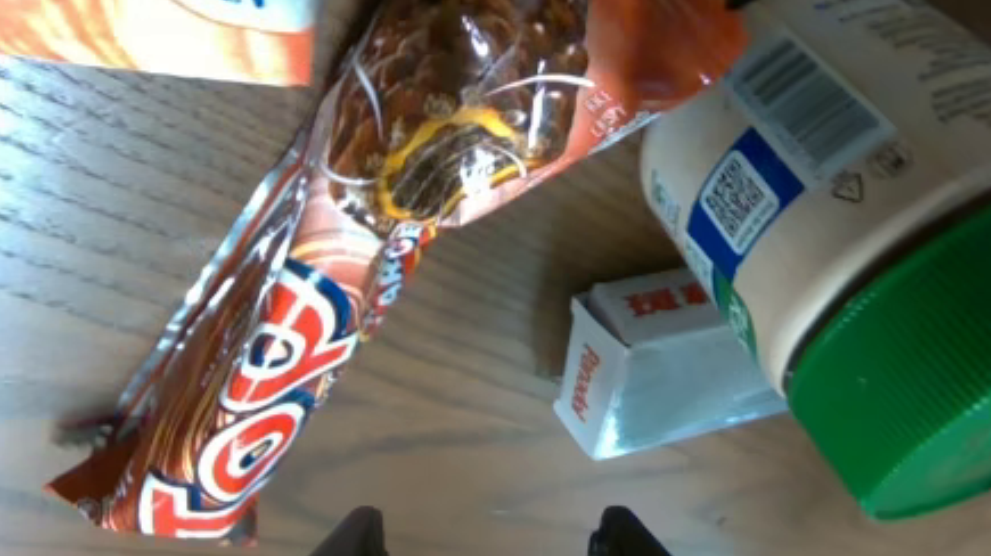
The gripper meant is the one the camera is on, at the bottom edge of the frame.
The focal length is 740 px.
The approach depth from the fingertips to the white box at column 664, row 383 is about 9.5 cm.
Relative to the jaws, the side-to-side position of the white box is 4.9 cm to the right.
